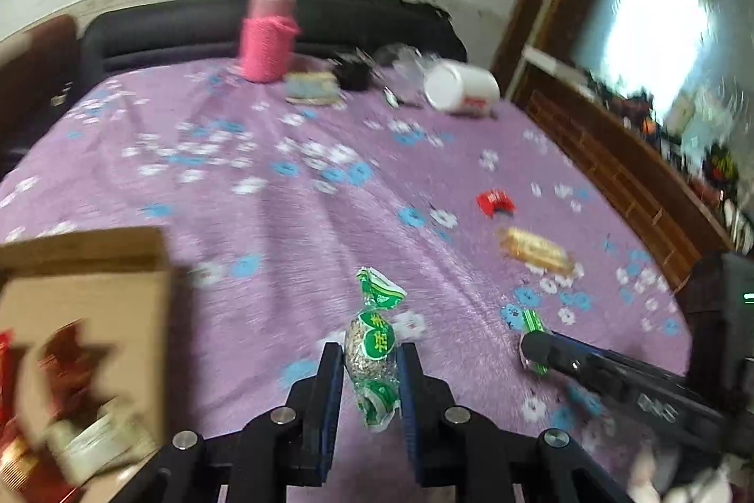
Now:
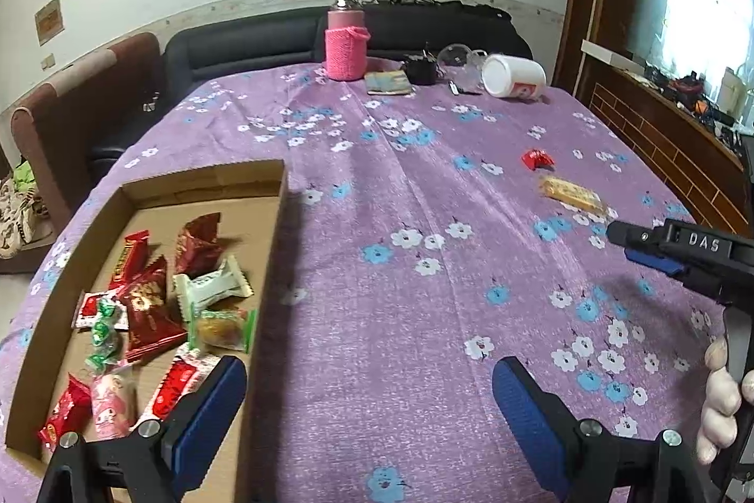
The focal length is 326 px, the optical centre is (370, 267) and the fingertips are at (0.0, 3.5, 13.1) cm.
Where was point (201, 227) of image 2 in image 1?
[61, 347]
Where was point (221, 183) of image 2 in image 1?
[88, 255]
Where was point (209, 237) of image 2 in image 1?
[74, 362]
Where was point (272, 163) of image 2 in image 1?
[144, 230]
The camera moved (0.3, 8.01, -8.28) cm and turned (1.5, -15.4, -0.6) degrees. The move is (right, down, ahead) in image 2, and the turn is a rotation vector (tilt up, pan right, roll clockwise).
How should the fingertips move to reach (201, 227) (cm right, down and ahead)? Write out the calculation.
In image 1: (61, 347)
Lens distortion: too large to triangulate
Depth by eye ≈ 23.9 cm
Right of the camera ≈ -13.8 cm
Down from the camera ≈ -3.3 cm
Offset = (right, down, depth) - fingertips = (-13.8, -3.3, 23.9) - (0.0, 3.5, 13.1) = (-13.8, -6.8, 10.8) cm
If I closed now, would that point be between the fingertips? no
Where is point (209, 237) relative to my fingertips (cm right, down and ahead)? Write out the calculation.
In image 1: (74, 362)
Lens distortion: too large to triangulate
Depth by eye ≈ 24.7 cm
Right of the camera ≈ -13.4 cm
Down from the camera ≈ -2.5 cm
Offset = (right, down, depth) - fingertips = (-13.4, -2.5, 24.7) - (0.0, 3.5, 13.1) = (-13.4, -6.0, 11.6) cm
If I closed now, would that point be between the fingertips? no
